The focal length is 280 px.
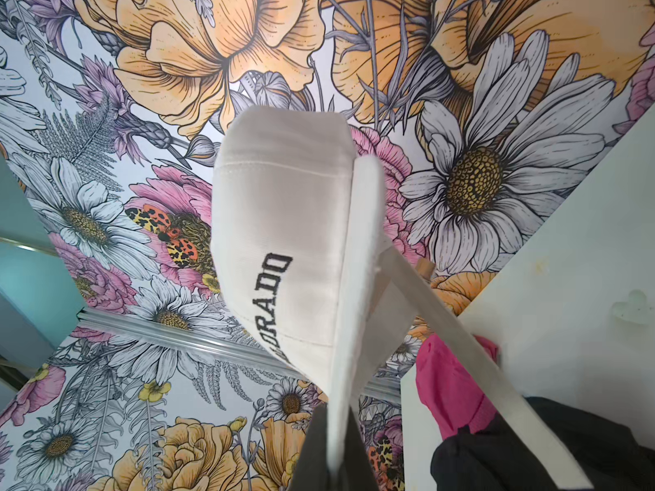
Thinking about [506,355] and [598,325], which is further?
[506,355]

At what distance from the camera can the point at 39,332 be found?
117.2 centimetres

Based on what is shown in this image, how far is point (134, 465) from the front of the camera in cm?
58.6

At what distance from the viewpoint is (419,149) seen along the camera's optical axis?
0.400 m

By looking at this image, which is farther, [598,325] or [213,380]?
[213,380]

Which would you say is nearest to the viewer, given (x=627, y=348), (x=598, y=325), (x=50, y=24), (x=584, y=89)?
(x=627, y=348)

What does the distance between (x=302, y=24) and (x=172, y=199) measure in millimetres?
353

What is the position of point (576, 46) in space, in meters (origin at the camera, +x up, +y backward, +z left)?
(0.205, -0.310, -0.275)

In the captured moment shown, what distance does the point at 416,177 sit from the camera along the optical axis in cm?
42.5

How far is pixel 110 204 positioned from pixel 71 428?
0.487 m

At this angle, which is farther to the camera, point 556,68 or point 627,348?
point 556,68

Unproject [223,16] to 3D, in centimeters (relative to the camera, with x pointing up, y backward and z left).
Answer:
(25.4, -34.2, 12.4)

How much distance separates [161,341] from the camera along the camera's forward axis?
77.0cm

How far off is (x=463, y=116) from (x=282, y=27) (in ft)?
0.816

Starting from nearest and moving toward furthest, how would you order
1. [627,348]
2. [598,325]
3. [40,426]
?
[627,348], [598,325], [40,426]

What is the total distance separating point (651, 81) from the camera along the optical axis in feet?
1.049

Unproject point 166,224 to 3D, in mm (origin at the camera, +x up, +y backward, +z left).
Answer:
(38, -552, 318)

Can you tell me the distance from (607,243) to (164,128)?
2.015ft

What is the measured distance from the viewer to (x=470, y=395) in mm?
416

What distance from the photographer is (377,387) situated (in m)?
0.785

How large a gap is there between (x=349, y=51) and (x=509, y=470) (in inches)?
17.23

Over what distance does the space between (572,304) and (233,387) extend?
74.2 centimetres

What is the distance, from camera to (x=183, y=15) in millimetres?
347
